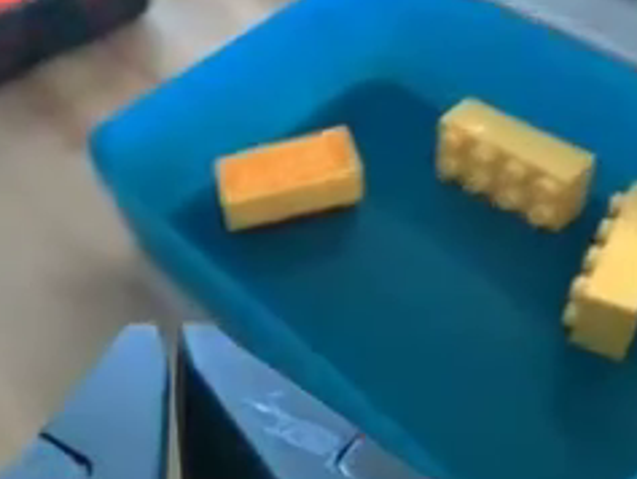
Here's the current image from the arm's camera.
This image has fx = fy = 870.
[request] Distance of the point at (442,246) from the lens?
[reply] approx. 419 millimetres
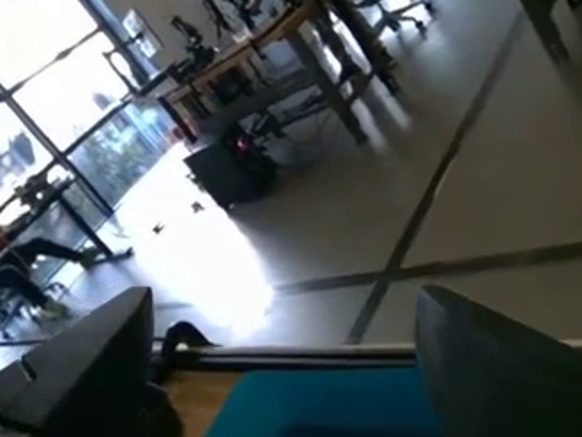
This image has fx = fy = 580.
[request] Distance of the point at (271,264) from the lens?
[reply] approx. 3027 millimetres
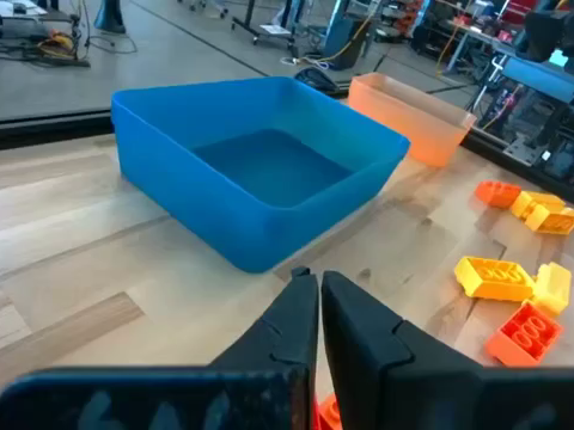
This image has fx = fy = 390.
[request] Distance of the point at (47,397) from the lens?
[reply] approx. 35 millimetres
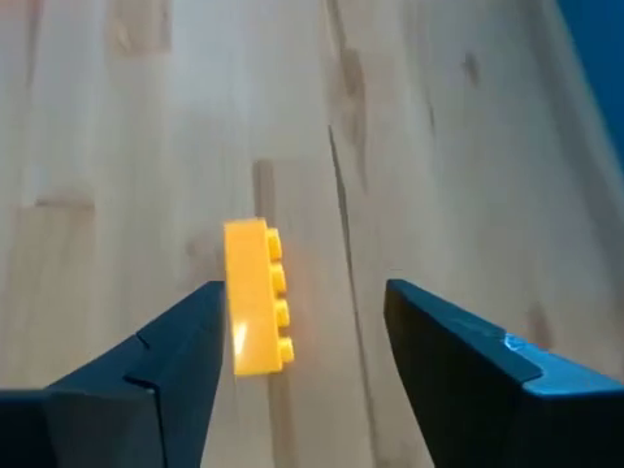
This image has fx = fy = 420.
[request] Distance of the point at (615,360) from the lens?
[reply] approx. 198 millimetres
